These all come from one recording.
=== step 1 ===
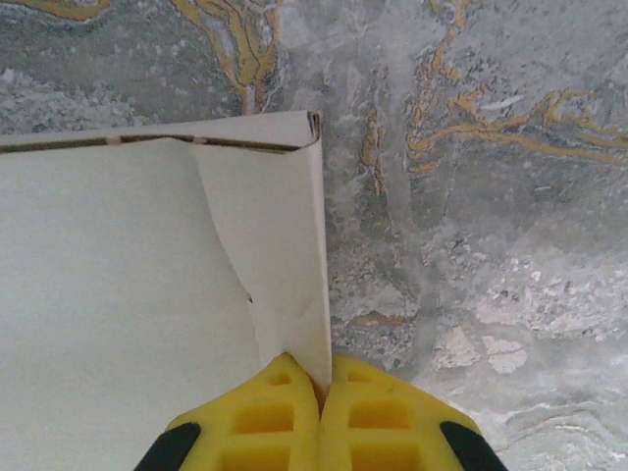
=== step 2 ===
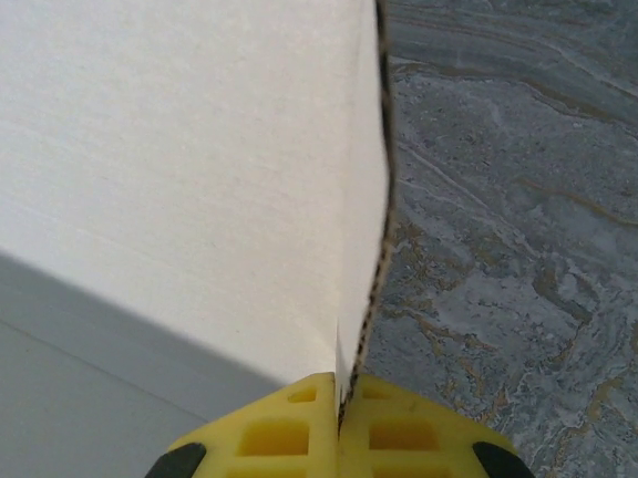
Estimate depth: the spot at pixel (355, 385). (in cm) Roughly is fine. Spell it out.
Eight centimetres
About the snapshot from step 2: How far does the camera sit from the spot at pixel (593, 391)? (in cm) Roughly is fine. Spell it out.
Sixteen centimetres
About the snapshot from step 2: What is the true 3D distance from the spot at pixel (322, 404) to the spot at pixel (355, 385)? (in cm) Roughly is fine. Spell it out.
One centimetre
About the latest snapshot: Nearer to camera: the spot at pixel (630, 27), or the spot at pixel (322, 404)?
The spot at pixel (322, 404)
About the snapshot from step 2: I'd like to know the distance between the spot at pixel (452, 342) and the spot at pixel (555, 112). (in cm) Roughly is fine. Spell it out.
Thirteen centimetres
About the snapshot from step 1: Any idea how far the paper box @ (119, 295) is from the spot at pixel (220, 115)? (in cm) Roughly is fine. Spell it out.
Six centimetres
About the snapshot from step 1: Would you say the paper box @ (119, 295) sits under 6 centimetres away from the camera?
No
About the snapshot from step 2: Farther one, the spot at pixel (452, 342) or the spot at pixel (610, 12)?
The spot at pixel (610, 12)
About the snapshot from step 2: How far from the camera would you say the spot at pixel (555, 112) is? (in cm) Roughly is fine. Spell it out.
Twenty-one centimetres
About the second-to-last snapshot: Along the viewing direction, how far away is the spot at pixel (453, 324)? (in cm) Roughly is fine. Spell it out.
Twelve centimetres
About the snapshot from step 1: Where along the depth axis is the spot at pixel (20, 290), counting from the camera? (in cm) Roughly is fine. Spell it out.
Ten centimetres
